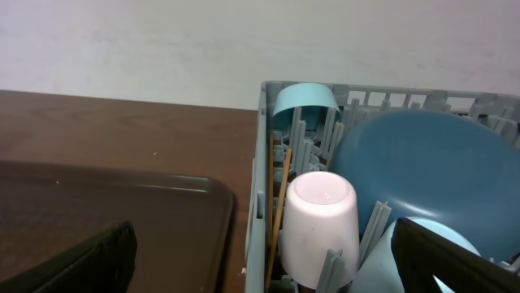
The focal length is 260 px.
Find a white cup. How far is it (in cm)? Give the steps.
Pixel: (320, 214)
Edges: (320, 172), (320, 272)
Size in the image = 272 - 172 = 100 px
Real size ≈ 8.1 cm
Distance from the camera = focal length · real size / size in the image = 260 · 8.1 / 100 = 21.1 cm
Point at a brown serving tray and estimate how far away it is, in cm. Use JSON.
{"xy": [63, 202], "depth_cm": 33.4}
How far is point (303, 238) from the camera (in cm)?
20.7
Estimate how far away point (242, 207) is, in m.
0.344
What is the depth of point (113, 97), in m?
0.646
